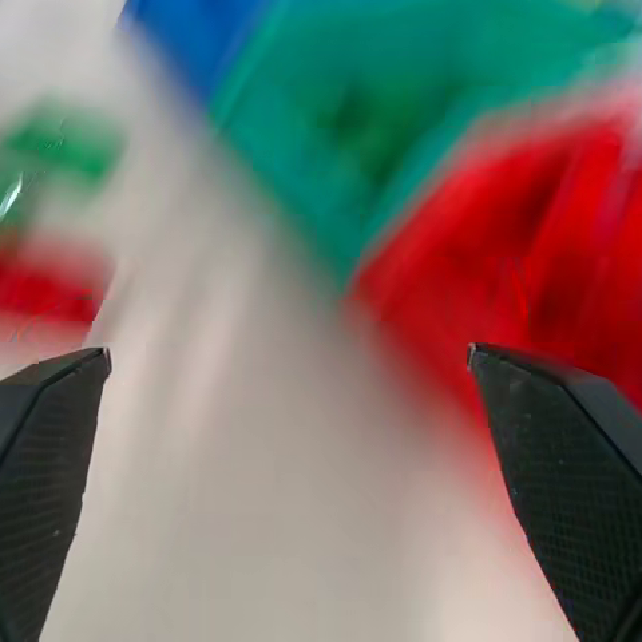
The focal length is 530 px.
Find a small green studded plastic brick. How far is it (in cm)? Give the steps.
Position in the image: (67, 139)
Edges: (14, 122), (119, 157)
Apparent size = sqrt((119 - 14)**2 + (157 - 122)**2) = 111 px
Physical size ~ 6.1 cm
Depth = focal length * physical size / apparent size = 530 * 6.1 / 111 = 29.1 cm
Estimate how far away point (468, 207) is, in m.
0.17
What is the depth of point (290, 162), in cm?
21.6
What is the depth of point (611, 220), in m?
0.17
